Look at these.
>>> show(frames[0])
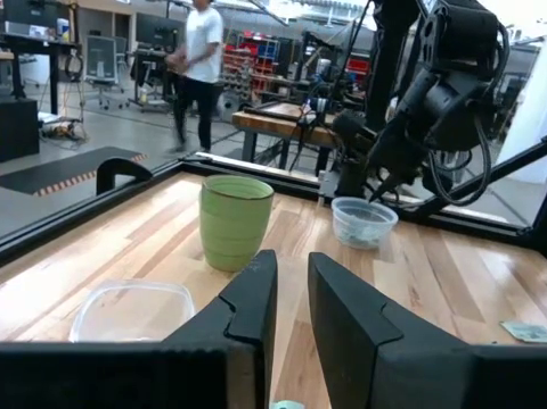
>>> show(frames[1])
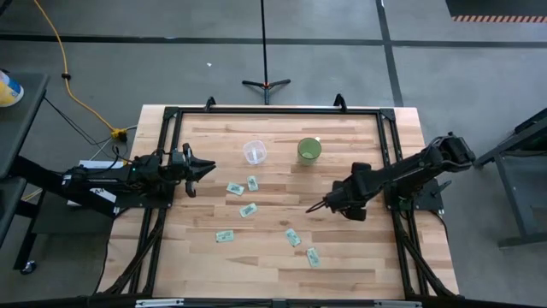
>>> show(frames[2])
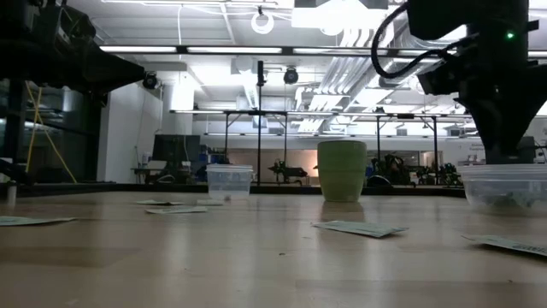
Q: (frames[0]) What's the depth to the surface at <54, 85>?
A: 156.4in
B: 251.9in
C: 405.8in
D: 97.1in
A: A
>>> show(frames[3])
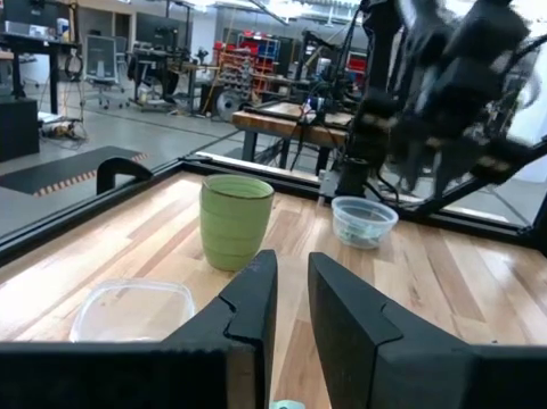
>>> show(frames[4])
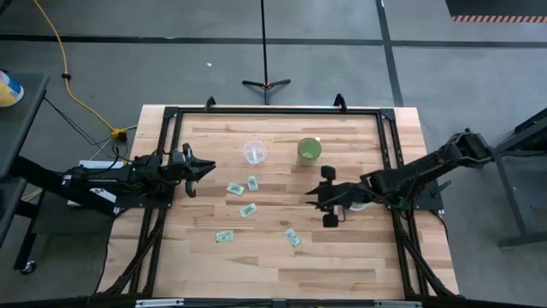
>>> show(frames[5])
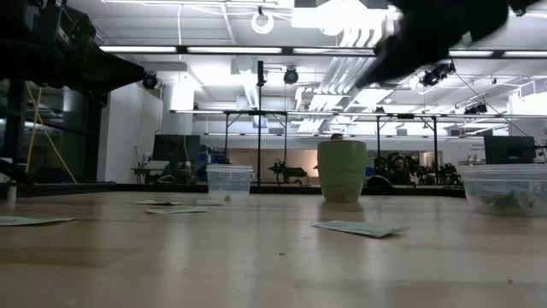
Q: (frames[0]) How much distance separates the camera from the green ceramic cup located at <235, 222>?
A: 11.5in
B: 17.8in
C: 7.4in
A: B
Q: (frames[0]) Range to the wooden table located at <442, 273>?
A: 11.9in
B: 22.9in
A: B
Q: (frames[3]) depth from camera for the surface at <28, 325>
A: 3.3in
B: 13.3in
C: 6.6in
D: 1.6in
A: B
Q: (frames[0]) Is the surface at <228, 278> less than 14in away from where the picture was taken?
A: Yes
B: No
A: B
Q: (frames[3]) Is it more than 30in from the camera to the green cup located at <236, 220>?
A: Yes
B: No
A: B
